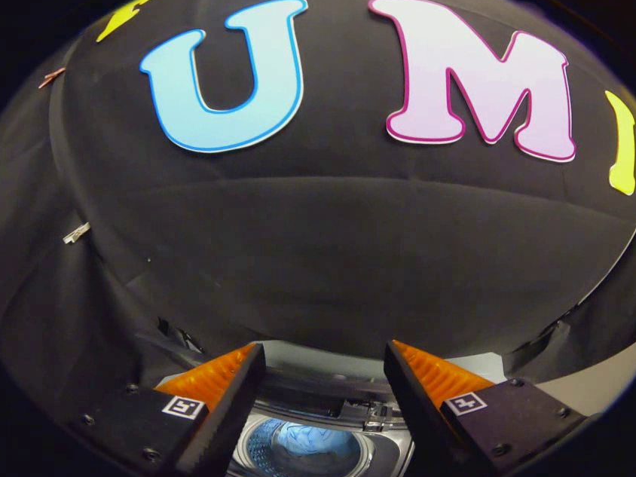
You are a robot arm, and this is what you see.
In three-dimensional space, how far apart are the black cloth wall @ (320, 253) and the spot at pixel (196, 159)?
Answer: approx. 0.307m
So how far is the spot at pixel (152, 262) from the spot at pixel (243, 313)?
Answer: approx. 0.329m
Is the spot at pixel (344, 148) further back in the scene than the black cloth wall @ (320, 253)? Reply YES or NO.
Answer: NO
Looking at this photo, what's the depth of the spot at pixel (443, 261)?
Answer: approx. 0.413m
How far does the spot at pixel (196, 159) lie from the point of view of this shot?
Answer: approx. 0.385m
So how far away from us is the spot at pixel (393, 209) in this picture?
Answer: approx. 0.374m
